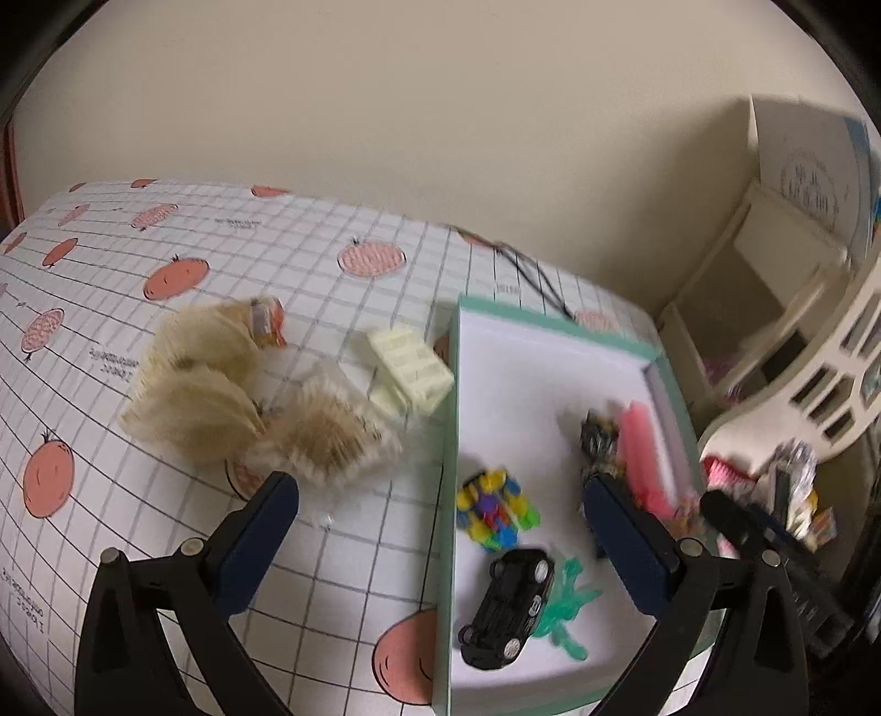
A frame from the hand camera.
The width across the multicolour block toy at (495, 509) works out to 3.8 cm.
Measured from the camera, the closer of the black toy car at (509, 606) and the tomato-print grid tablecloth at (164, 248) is the black toy car.
